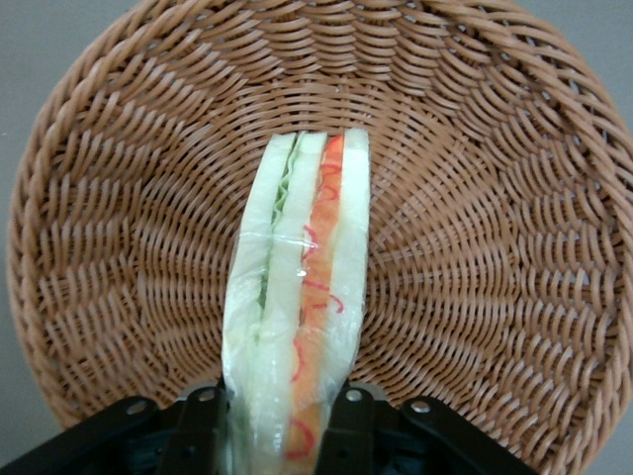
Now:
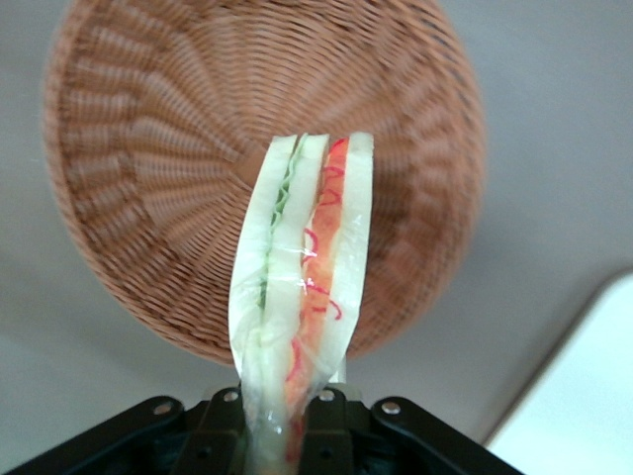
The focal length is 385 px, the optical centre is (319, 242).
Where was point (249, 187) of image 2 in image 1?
hidden
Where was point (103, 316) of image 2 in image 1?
[27, 417]
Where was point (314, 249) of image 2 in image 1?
moved
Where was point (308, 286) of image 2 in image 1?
moved
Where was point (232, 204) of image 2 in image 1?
hidden
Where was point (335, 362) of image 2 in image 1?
moved
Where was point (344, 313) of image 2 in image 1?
moved
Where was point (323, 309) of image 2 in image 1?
moved
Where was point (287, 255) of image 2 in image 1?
moved
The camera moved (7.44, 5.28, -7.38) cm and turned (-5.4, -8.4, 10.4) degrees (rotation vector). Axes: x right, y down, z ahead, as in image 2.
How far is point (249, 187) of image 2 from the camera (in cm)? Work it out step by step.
Same point in image 1: hidden, so can't triangulate
Depth ~ 29.7 cm
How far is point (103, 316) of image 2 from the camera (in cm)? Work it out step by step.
Same point in image 1: (27, 417)
Lens distortion: small
Without the rotation = (27, 417) rotated by (5.4, 8.4, -10.4) degrees = (144, 401)
Disparity in y = 401 - 316 = 85 px
Pixels from centre = 401 - 242 = 159 px
Depth = (focal length * move down - pixels from centre * move ahead) / disparity = (385 * 5.28 - 159 * (-7.38)) / 85 = (2032.8 - (-1173.42)) / 85 = 3206.22 / 85 = 37.7 cm
